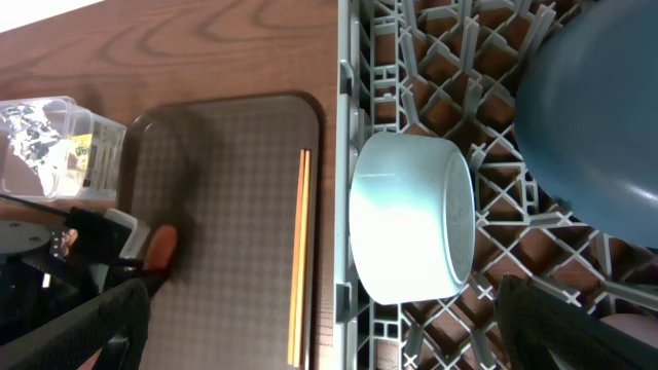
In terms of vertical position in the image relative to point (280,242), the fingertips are further down.
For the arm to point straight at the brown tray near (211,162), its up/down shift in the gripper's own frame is 8.6 cm down.
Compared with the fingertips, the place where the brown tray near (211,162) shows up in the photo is higher.
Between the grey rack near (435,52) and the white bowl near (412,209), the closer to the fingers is the white bowl.
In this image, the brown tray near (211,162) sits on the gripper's left.
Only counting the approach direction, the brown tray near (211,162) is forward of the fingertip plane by 33.6 cm.
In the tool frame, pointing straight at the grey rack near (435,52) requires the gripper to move up.
